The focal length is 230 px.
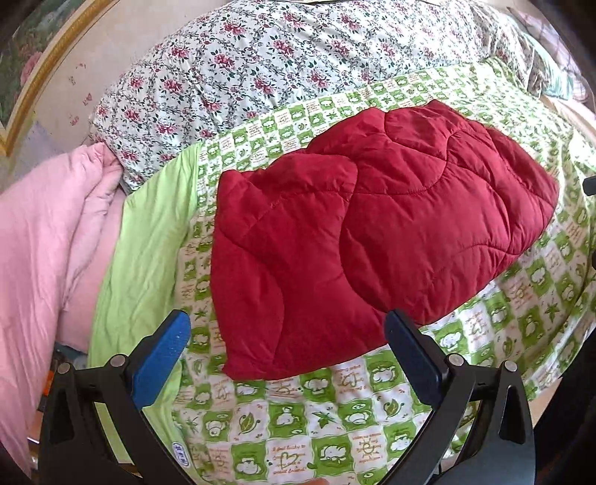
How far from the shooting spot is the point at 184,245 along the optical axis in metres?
0.429

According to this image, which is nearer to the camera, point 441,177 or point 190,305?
point 441,177

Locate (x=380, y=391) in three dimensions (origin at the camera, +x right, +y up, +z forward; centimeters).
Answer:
(9.9, -15.6, 19.2)

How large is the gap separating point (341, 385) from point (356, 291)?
0.377ft

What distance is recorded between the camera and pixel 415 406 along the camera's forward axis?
17.3cm

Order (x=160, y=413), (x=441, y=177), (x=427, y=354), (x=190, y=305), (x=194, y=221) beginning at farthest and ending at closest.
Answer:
(x=194, y=221) → (x=190, y=305) → (x=160, y=413) → (x=441, y=177) → (x=427, y=354)

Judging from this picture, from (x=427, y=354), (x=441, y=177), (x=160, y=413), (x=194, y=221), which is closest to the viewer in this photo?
(x=427, y=354)

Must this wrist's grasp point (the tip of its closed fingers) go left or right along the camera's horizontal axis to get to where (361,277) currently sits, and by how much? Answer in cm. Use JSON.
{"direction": "right", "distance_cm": 6.5}

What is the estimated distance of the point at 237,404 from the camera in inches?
8.11

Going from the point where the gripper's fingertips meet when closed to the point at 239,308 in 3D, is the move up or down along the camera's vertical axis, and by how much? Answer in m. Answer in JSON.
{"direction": "down", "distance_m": 0.029}

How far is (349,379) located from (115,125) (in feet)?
2.521

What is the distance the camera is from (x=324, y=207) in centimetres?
23.5

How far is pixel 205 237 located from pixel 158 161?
0.353m

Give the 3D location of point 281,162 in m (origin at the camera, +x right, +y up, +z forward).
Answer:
(-0.009, 0.117, 0.317)

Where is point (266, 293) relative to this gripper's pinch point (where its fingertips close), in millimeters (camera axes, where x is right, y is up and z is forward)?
(-20, -12, 86)

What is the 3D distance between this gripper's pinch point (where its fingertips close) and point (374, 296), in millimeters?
91

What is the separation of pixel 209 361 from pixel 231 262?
0.149m

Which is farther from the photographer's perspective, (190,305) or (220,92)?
(220,92)

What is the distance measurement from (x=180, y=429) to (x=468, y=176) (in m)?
0.464

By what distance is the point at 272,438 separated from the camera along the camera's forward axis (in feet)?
0.531

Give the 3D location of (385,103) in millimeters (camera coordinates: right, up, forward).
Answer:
(249, 355, 465)

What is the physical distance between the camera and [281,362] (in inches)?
7.67

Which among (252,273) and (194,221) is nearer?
(252,273)

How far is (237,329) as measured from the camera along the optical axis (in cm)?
21.1

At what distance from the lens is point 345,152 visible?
0.927 feet

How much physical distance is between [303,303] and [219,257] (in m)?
0.120

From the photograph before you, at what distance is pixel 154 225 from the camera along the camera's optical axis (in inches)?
20.88
